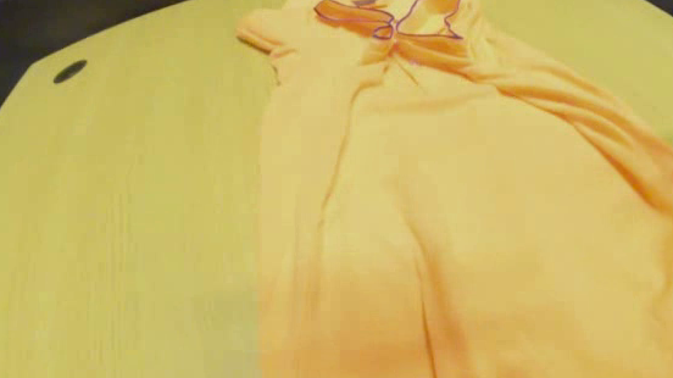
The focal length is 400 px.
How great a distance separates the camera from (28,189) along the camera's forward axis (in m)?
0.284

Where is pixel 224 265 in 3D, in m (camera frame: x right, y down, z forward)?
(-0.063, 0.048, 0.210)

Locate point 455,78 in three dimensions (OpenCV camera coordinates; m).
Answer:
(0.093, -0.102, 0.291)

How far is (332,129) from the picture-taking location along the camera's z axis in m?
0.259

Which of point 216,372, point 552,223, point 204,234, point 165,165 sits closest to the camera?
point 216,372

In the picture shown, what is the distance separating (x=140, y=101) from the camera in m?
0.341

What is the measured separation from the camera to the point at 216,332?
0.182 m

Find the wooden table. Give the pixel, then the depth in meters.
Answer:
(103, 246), 0.229 meters

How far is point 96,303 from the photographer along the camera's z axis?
7.89 inches

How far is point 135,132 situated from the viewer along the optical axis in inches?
12.08

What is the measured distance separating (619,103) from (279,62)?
0.292 metres

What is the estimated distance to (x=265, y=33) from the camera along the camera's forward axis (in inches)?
14.30

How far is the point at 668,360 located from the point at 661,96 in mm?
306

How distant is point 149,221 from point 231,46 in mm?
250

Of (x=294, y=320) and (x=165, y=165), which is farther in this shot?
(x=165, y=165)

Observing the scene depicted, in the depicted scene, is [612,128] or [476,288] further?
[612,128]

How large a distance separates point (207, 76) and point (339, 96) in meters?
0.153

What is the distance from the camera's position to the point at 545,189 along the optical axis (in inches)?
8.41
